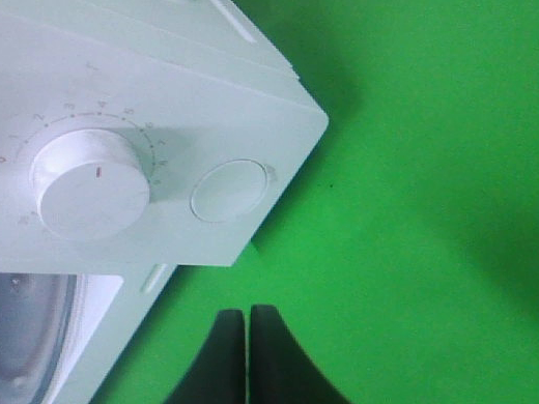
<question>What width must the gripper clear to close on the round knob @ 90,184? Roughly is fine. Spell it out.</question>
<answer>Three centimetres.</answer>
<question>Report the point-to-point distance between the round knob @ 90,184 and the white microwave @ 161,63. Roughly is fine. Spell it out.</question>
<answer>Four centimetres.</answer>
